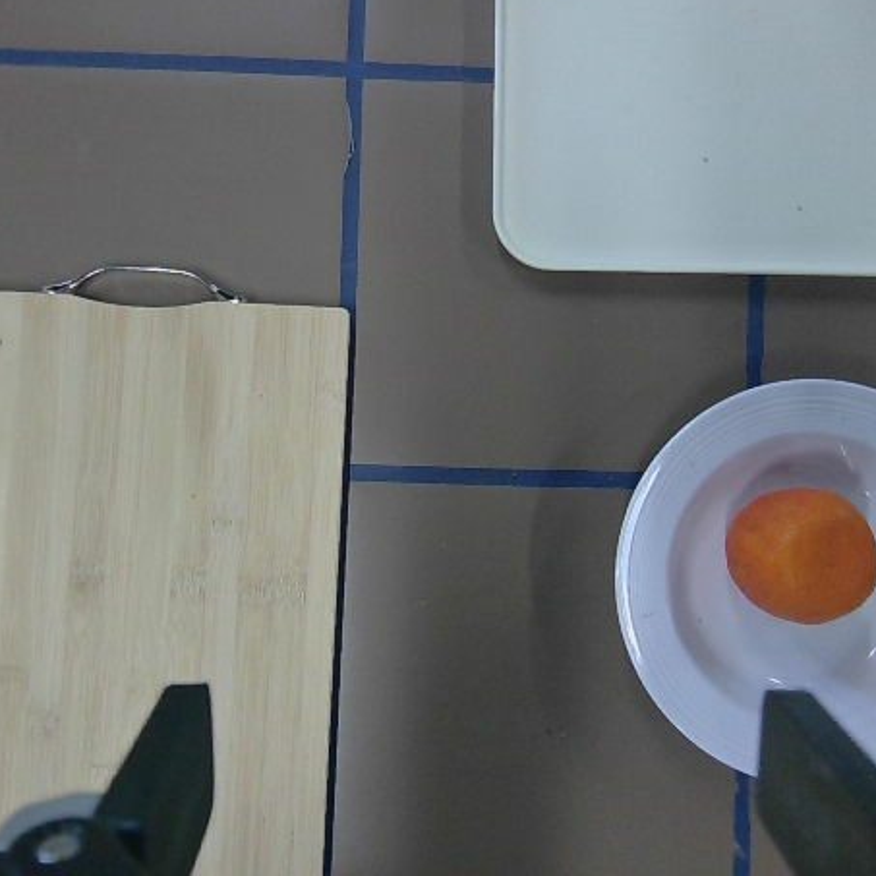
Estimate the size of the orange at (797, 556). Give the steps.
Physical size ≈ 7.2 cm
Endpoints: (734, 578), (872, 532)
Apparent size = √((872 − 734)² + (578 − 532)²) = 145 px
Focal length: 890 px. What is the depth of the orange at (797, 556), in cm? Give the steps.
Distance from the camera = focal length × physical size / apparent size = 890 × 7.2 / 145 = 44.2 cm
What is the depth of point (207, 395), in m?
0.518
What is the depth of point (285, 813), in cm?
50.5
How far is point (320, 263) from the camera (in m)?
0.527
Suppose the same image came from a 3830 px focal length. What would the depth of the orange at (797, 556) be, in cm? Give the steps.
Distance from the camera = focal length × physical size / apparent size = 3830 × 7.2 / 145 = 190.2 cm
